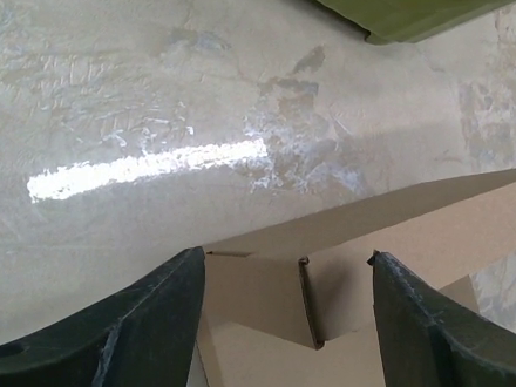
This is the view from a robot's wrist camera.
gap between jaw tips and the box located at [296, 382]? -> ~6.9 in
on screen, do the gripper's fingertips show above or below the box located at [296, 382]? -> above
